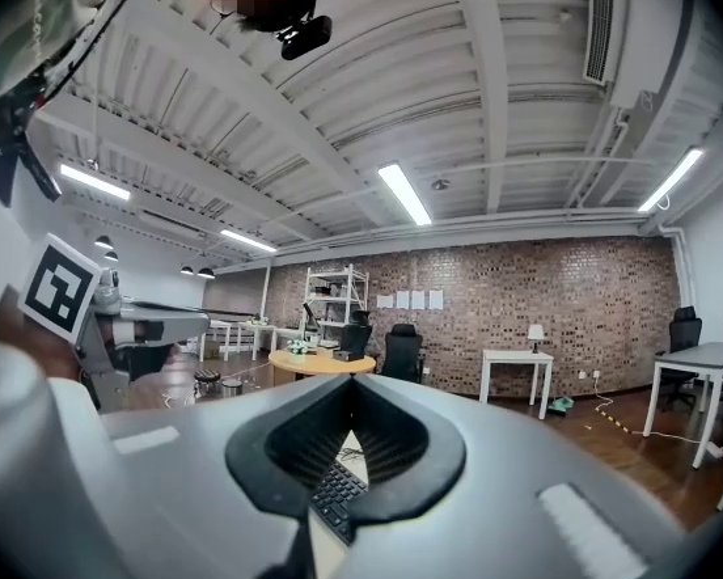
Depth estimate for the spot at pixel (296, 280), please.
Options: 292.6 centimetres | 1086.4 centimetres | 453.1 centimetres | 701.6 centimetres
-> 453.1 centimetres
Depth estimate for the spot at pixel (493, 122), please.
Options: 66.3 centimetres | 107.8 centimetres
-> 107.8 centimetres
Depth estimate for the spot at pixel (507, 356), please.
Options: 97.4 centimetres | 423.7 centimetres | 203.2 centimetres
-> 203.2 centimetres
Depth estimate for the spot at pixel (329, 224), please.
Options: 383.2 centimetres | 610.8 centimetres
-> 383.2 centimetres
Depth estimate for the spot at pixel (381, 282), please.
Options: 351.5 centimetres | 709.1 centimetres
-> 351.5 centimetres
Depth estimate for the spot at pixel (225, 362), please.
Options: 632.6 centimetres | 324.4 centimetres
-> 324.4 centimetres
